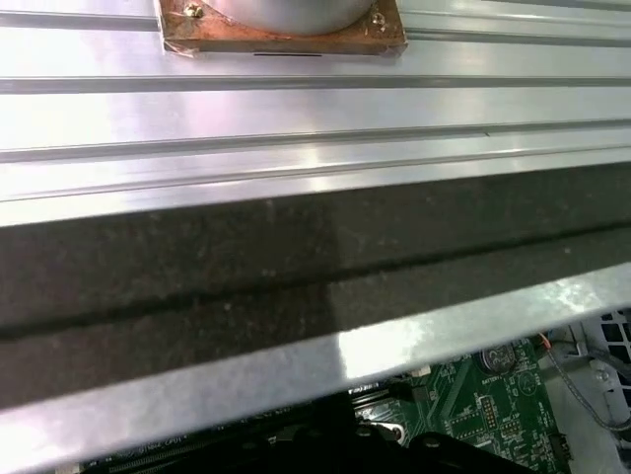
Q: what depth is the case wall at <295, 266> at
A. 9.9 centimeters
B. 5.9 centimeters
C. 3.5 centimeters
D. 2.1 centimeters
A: C
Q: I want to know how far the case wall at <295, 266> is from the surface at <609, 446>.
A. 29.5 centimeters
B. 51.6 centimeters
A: A
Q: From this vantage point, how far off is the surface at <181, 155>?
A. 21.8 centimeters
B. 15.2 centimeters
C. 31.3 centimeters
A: A
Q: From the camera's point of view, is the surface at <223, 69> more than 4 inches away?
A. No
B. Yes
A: B
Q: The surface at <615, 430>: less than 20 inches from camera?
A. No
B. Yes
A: B
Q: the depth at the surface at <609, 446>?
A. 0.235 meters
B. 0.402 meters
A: A
